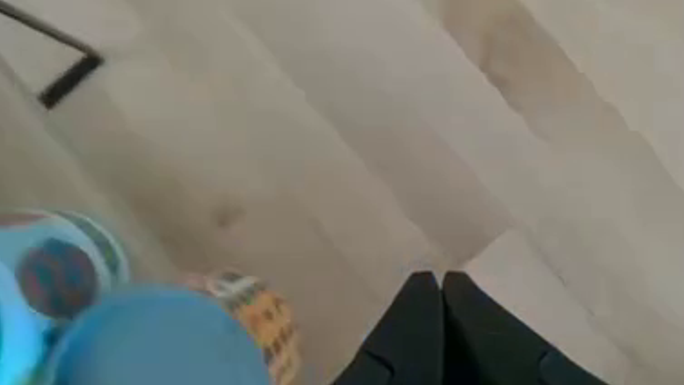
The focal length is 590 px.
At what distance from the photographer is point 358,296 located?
0.370 m

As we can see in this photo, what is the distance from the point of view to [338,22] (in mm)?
375

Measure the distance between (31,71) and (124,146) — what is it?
7.7cm

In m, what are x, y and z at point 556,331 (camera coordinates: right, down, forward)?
(0.134, 0.087, 0.358)

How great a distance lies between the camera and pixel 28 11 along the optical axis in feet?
1.290

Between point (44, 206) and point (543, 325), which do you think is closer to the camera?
point (44, 206)

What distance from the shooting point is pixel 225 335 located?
17.6cm

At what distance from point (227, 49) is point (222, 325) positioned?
245mm

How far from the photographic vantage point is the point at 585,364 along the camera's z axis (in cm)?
35.6

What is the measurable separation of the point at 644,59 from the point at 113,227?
0.319m

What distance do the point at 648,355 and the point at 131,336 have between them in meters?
0.315

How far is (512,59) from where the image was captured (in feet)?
1.193

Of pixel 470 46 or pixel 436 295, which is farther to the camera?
pixel 470 46

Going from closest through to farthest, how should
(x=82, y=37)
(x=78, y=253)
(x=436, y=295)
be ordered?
(x=436, y=295), (x=78, y=253), (x=82, y=37)

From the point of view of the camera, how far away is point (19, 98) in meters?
0.237

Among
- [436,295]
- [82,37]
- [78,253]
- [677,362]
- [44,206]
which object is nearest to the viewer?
[436,295]

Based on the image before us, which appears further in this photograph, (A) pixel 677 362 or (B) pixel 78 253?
(A) pixel 677 362

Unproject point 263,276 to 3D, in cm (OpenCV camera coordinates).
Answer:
(-4.8, 5.3, 37.6)

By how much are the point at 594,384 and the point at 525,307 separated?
31.4 centimetres

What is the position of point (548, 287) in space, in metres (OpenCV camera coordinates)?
(0.130, 0.060, 0.359)

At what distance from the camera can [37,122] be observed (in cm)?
23.5

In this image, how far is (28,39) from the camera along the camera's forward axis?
39.3 centimetres

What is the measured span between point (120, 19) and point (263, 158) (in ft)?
0.421
